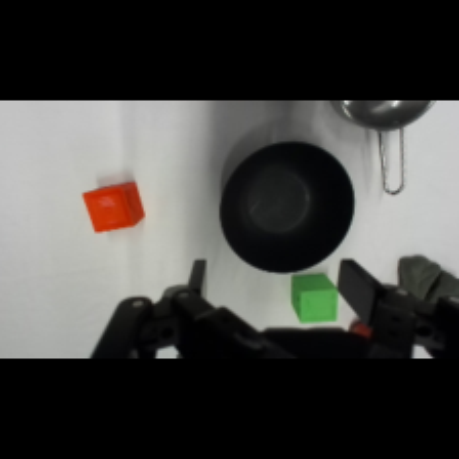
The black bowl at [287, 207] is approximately 17.4 cm in width.
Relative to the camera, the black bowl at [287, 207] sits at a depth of 38.0 cm.
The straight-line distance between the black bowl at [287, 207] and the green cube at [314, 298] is 14.3 cm.
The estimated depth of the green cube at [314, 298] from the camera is 37.4 cm.
